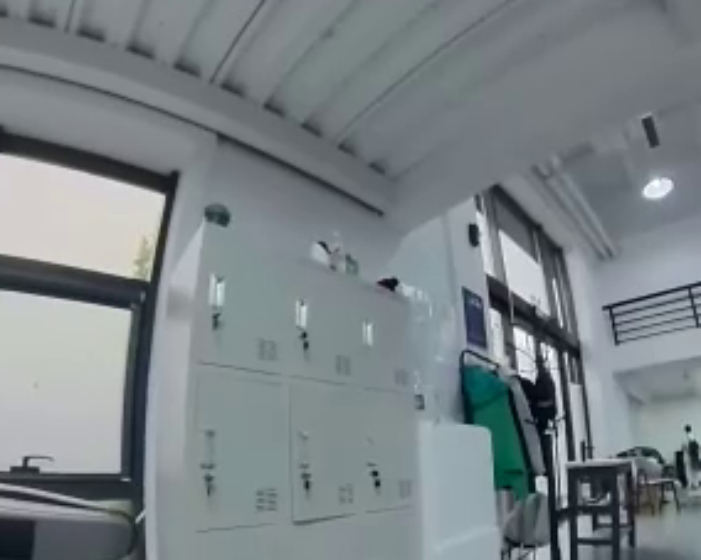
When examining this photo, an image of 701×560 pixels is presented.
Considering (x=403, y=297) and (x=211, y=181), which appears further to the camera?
(x=211, y=181)

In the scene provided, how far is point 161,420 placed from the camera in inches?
43.67

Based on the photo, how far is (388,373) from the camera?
4.686 feet

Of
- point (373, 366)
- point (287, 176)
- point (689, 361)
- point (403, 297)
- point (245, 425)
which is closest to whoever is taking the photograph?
point (245, 425)

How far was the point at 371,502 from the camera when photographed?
1132 millimetres

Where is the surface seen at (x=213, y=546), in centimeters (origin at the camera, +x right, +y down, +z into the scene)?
(-37.8, 66.5, 77.3)

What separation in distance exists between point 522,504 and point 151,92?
11.292 feet

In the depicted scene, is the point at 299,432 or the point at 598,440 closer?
the point at 299,432

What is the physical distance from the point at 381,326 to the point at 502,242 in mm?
3461

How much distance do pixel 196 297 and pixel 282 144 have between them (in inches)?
49.90

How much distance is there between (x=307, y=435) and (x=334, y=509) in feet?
0.867

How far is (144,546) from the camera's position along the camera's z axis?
1166 millimetres

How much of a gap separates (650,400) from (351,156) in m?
5.175

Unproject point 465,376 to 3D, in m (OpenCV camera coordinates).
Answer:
(0.698, 0.557, 2.148)

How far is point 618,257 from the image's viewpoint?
5.542m

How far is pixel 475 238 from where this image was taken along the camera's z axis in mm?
3333

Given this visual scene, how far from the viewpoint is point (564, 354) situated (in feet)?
14.663

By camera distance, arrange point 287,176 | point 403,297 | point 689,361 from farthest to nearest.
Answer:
1. point 689,361
2. point 287,176
3. point 403,297

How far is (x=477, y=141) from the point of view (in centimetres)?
211.3

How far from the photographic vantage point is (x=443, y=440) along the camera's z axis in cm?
140.0

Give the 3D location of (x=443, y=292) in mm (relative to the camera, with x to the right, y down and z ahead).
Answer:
(670, 73, 2723)

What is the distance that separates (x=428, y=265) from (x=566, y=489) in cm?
209.3

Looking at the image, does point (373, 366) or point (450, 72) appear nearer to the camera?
point (373, 366)
